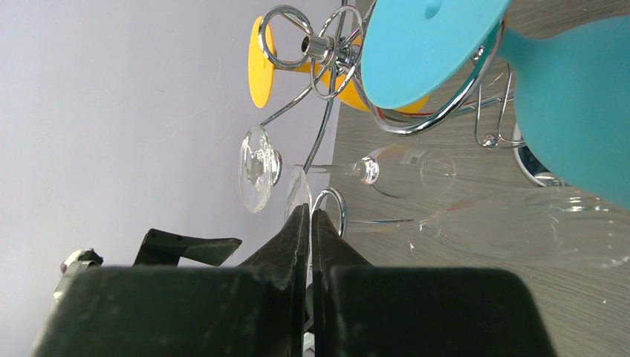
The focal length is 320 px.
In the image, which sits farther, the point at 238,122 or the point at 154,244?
the point at 238,122

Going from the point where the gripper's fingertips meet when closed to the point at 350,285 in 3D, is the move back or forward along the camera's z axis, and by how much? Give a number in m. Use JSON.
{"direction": "back", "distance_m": 0.116}

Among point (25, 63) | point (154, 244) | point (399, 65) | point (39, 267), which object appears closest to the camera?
point (399, 65)

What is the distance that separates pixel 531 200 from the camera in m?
0.391

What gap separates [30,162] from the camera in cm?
61.6

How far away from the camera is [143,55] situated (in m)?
0.682

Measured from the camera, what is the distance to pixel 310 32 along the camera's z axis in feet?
0.616

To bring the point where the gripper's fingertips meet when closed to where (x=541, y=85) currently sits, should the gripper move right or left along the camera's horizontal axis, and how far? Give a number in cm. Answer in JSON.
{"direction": "right", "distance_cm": 9.2}

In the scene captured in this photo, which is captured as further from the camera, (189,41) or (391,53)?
(189,41)

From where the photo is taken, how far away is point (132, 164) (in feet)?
2.293

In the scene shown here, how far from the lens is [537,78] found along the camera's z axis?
0.126 m

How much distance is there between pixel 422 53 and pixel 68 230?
0.797 m

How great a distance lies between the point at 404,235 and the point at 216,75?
553mm

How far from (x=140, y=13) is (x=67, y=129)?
0.928 ft

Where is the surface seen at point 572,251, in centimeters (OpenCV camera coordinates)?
(28.2, 7.9, 35.1)

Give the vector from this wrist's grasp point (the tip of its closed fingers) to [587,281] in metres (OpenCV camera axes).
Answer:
(0.288, 0.090, 0.185)

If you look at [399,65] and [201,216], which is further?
[201,216]

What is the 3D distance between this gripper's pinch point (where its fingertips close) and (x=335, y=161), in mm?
682

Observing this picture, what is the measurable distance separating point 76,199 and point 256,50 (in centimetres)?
59.9

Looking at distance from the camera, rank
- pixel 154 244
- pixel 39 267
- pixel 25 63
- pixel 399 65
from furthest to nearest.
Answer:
pixel 39 267
pixel 25 63
pixel 154 244
pixel 399 65

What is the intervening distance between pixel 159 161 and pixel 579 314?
76.5 cm

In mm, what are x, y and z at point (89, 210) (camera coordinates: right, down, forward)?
(-480, 65, 672)

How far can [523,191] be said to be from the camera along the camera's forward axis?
0.401m

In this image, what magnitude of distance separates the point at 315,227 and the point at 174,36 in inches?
29.35

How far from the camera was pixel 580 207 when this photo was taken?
35.2cm

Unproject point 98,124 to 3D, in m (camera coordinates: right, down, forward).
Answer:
(-0.453, -0.114, 0.660)

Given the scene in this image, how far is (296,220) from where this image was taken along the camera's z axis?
126 mm
